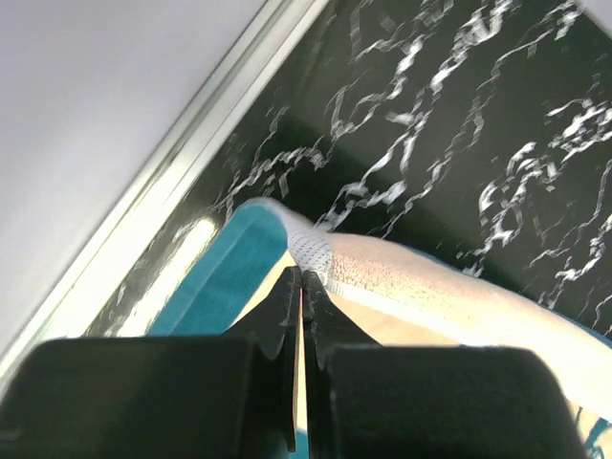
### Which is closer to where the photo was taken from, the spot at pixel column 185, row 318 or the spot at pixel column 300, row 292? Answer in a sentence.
Of the spot at pixel column 300, row 292 and the spot at pixel column 185, row 318, the one nearer the lens is the spot at pixel column 300, row 292.

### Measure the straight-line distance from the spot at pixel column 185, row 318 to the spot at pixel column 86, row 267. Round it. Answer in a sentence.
Going straight from the spot at pixel column 185, row 318 to the spot at pixel column 86, row 267 covers 4 in.

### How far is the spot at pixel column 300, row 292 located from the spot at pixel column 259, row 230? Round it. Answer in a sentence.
As the crow flies, the spot at pixel column 300, row 292 to the spot at pixel column 259, row 230 is 8 in.

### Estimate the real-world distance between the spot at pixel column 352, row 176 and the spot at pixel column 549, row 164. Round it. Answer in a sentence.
The straight-line distance between the spot at pixel column 352, row 176 and the spot at pixel column 549, row 164 is 7 in.

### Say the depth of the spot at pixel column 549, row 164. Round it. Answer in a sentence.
The estimated depth of the spot at pixel column 549, row 164 from the camera is 14 in.

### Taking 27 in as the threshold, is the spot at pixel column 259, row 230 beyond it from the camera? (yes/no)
no

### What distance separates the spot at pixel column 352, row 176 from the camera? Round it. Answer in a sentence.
The spot at pixel column 352, row 176 lies at roughly 13 in from the camera.

